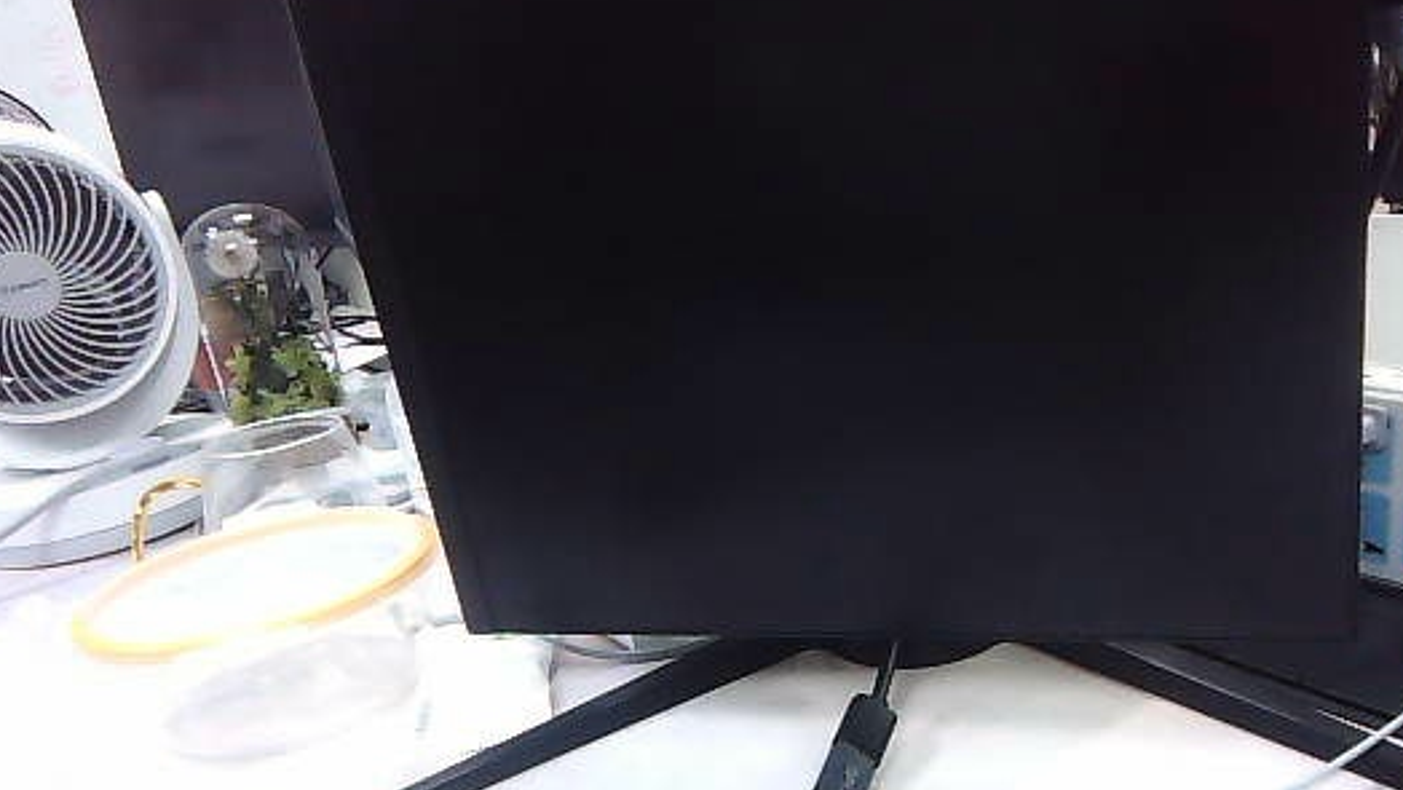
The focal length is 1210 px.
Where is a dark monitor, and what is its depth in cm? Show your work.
Pixel: (860, 266)
Opposite edges: (368, 266), (1361, 266)
Apparent size = 1361 - 368 = 993 px
Physical size ≈ 35.0 cm
Depth = focal length · physical size / apparent size = 1210 · 35.0 / 993 = 42.6 cm
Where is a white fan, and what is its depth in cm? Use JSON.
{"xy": [46, 295], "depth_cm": 84.4}
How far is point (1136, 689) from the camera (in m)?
0.513
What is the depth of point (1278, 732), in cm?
46.3
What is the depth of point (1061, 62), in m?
0.372
